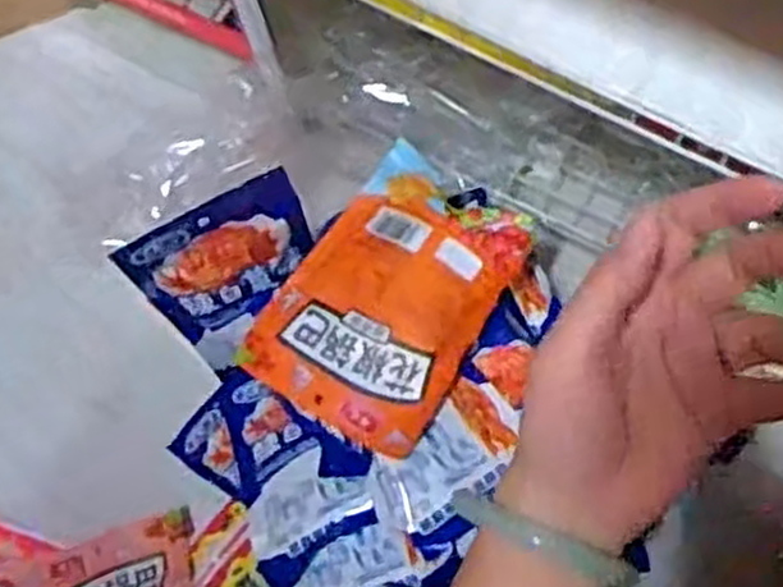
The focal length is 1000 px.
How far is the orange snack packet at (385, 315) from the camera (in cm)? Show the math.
Edge pixels: (502, 210), (355, 444)
Actual span ≈ 21.1 cm
Span in the image = √((502 - 355)² + (444 - 210)²) = 276 px
Distance from the camera = focal length × actual span / span in the image = 1000 × 21.1 / 276 = 76.4 cm
